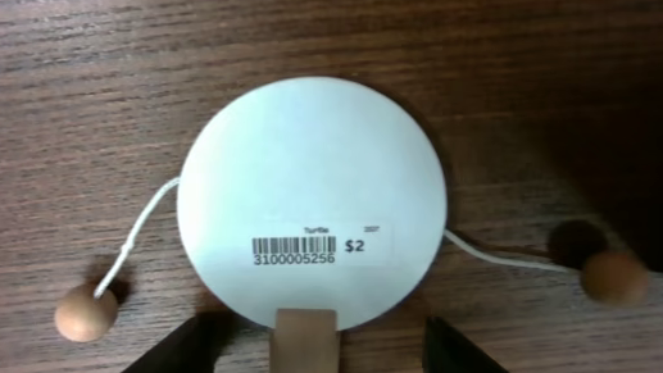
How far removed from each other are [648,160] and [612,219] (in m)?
0.01

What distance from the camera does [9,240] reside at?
0.09 m

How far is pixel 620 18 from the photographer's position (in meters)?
0.08

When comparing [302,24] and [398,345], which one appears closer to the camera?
[302,24]

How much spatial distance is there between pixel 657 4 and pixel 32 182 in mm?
125

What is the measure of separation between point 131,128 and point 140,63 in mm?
13

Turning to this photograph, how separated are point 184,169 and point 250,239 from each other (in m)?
0.02

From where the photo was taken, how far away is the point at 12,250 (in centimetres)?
8.8

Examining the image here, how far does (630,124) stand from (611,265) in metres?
0.03

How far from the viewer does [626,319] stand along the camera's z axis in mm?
100

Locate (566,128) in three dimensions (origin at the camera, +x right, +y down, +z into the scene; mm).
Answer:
(47, -11, 84)

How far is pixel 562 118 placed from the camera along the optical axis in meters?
0.08

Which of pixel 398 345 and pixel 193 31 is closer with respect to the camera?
pixel 193 31

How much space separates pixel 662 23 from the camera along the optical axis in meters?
0.08

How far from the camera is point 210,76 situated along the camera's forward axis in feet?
0.26

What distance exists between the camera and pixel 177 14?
0.07m

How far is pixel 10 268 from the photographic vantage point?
0.09m

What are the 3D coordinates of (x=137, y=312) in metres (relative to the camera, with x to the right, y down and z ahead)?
(-0.045, 0.029, 0.094)

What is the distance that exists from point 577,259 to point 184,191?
0.09m

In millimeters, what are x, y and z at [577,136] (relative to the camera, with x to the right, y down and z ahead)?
(49, -10, 84)
